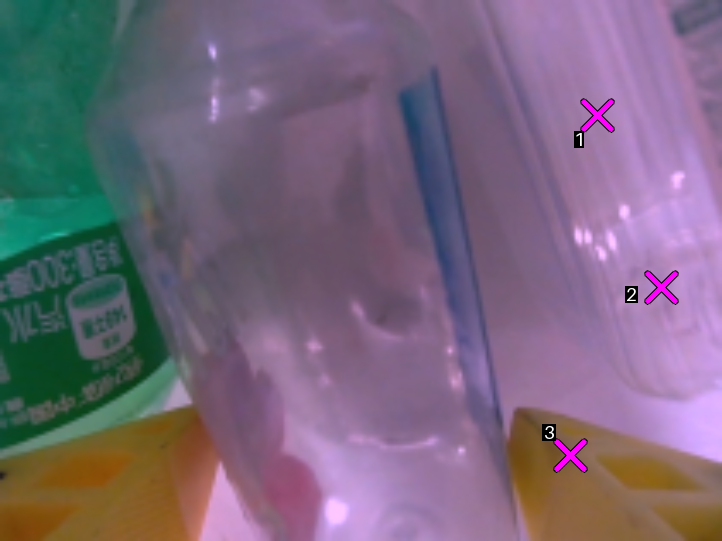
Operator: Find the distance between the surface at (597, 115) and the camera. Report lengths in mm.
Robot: Roughly 106 mm.
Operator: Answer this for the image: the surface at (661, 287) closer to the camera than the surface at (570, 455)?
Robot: No.
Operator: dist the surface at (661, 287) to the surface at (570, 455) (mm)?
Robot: Roughly 73 mm.
